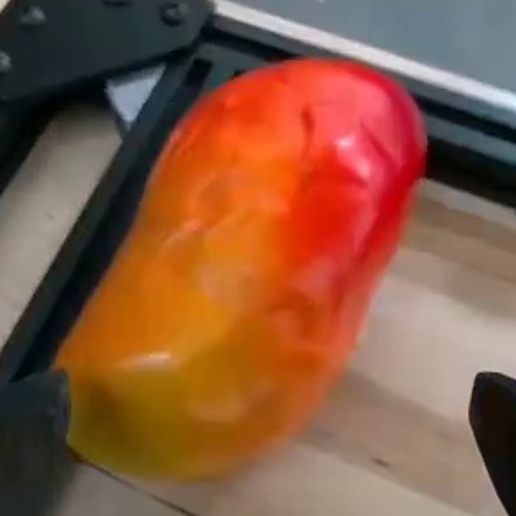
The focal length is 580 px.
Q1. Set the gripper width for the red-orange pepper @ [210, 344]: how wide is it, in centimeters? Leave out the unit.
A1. 5.9

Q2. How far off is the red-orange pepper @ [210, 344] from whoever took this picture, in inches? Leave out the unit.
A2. 4.5

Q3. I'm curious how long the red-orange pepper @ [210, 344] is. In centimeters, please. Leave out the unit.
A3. 11.0

